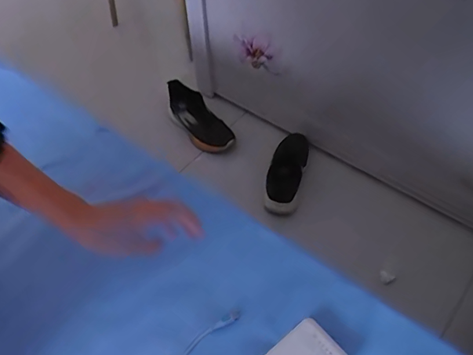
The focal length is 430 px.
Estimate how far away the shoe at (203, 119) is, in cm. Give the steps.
Edge pixels: (167, 82), (224, 150)
True span parallel to the image plane ≈ 27.1 cm
Span in pixels = sqrt((224 - 167)^2 + (150 - 82)^2) = 89 px
Distance from the camera = focal length * true span / span in pixels = 430 * 27.1 / 89 = 130.9 cm
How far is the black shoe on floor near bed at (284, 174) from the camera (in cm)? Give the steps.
Edge pixels: (295, 133), (276, 214)
True span parallel to the image plane ≈ 23.7 cm
Span in pixels = sqrt((295 - 276)^2 + (214 - 133)^2) = 83 px
Distance from the camera = focal length * true span / span in pixels = 430 * 23.7 / 83 = 122.8 cm
